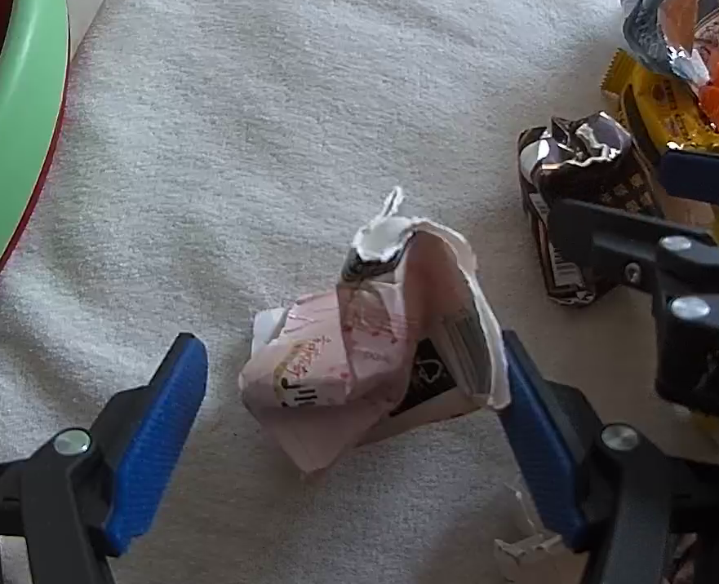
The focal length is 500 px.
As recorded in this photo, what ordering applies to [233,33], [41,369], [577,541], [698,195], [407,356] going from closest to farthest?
1. [577,541]
2. [407,356]
3. [41,369]
4. [698,195]
5. [233,33]

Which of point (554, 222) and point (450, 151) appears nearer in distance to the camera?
point (554, 222)

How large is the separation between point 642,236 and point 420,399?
70mm

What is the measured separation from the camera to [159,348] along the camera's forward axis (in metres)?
0.138

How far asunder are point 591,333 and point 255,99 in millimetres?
146

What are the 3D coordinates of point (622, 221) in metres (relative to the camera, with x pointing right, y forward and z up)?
(0.069, 0.117, 0.016)

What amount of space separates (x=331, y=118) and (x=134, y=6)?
9.4 cm

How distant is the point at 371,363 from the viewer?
10.5 centimetres

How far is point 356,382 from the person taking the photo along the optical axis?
10.6cm

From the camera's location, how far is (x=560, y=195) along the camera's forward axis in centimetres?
15.4

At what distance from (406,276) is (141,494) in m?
0.067

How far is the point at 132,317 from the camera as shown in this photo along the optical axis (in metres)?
0.139

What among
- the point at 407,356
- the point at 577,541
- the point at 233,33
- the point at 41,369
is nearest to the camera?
the point at 577,541

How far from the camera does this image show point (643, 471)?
0.229ft

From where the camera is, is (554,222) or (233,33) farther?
(233,33)

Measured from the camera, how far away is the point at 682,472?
2.87 inches

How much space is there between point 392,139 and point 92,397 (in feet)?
0.426

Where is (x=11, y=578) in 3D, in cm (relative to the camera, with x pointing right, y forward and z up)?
(-10.2, 10.5, -9.2)

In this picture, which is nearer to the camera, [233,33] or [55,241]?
[55,241]

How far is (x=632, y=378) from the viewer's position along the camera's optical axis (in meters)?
0.168

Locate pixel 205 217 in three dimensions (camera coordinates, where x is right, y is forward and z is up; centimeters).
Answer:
(-4.8, 14.9, 2.2)

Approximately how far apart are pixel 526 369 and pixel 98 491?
0.085 meters

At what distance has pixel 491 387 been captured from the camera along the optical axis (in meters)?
0.099
